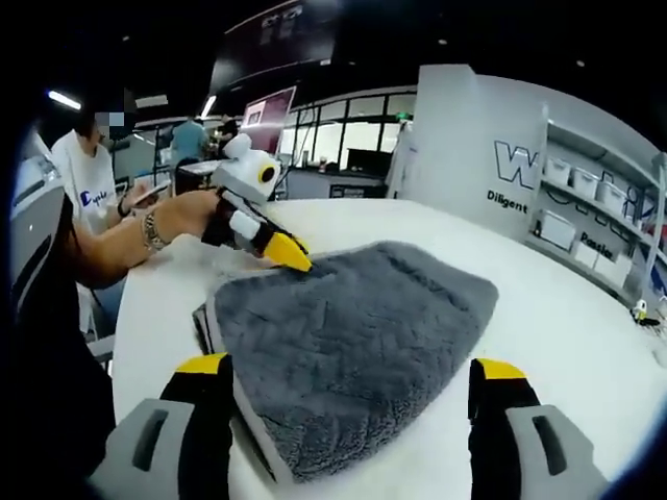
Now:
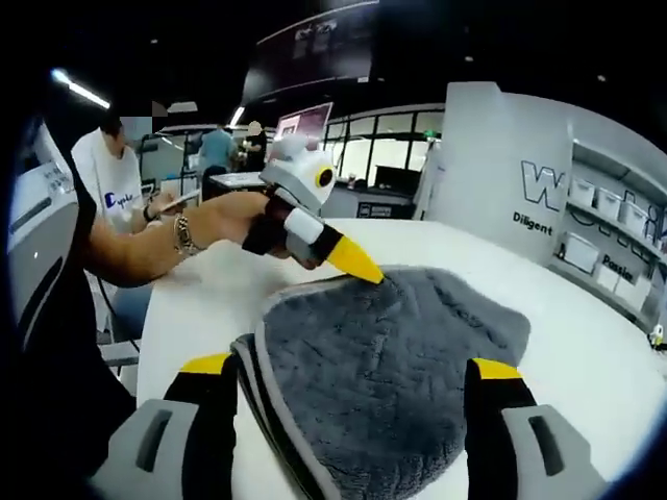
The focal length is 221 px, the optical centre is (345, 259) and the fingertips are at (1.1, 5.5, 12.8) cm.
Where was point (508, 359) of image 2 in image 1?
[470, 322]
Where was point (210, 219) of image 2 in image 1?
[172, 216]
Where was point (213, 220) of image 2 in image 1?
[175, 216]
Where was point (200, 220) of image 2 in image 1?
[164, 217]
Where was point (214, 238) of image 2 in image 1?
[177, 232]
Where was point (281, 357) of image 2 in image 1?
[229, 327]
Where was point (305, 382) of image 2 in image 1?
[250, 347]
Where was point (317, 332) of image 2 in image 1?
[262, 305]
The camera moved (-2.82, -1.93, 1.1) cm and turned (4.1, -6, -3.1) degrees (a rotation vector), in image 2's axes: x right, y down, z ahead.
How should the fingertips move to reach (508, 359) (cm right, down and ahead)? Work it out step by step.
Same point in image 1: (470, 322)
Lens distortion: too large to triangulate
Depth ≈ 16.9 cm
Right of the camera ≈ 17.4 cm
Down from the camera ≈ 10.7 cm
Offset = (right, down, depth) - fingertips = (17.4, 10.7, 16.9) - (1.1, 5.5, 12.8) = (16.3, 5.2, 4.1) cm
Between the fingers? no
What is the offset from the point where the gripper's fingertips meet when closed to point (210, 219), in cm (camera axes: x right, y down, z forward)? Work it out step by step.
Same point in image 1: (172, 216)
Lens distortion: too large to triangulate
Depth ≈ 23.2 cm
Right of the camera ≈ -16.7 cm
Down from the camera ≈ -4.9 cm
Offset = (right, down, depth) - fingertips = (-16.7, -4.9, 23.2) - (1.1, 5.5, 12.8) = (-17.8, -10.4, 10.4) cm
Between the fingers? no
